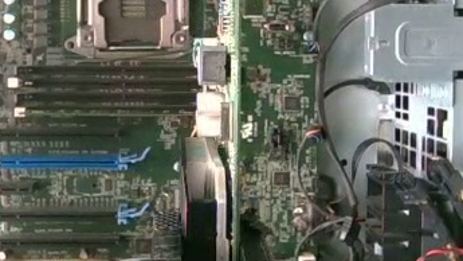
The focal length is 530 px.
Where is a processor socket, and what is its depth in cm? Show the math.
Position in the image: (133, 0)
Edges: (77, 7), (187, 7)
Size in pixels = 187 − 77 = 110 px
Physical size ≈ 8.3 cm
Distance = focal length × physical size / size in pixels = 530 × 8.3 / 110 = 40.0 cm
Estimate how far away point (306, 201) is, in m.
0.408
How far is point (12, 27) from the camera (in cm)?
39.9
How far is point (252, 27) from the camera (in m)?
0.406
